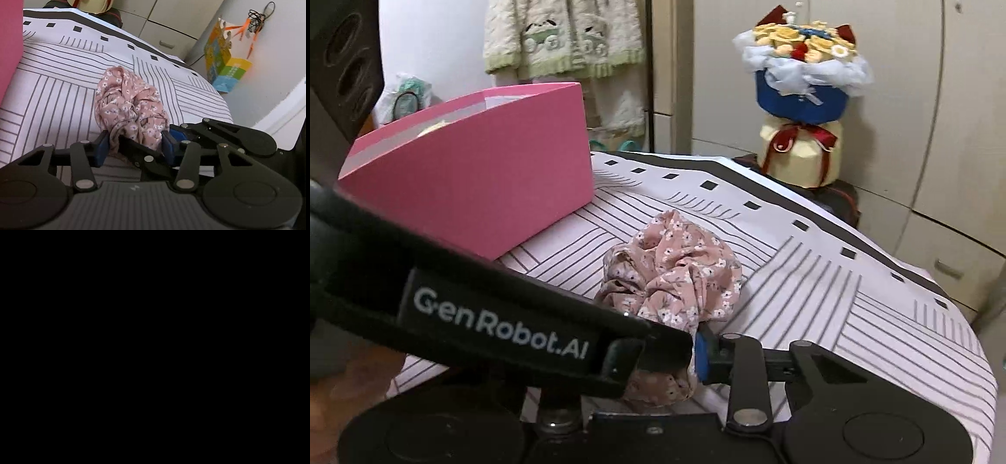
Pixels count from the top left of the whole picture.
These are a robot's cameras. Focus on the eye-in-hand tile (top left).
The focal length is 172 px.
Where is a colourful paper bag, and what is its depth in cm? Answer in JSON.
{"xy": [226, 60], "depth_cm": 53.3}
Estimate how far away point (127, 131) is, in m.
0.137
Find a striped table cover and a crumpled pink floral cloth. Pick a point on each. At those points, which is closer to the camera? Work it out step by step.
Striped table cover: at (52, 90), depth: about 18.3 cm
Crumpled pink floral cloth: at (130, 111), depth: about 14.5 cm
Depths: 14.5 < 18.3
Answer: crumpled pink floral cloth
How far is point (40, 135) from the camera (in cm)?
14.7
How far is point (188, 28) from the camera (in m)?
0.906
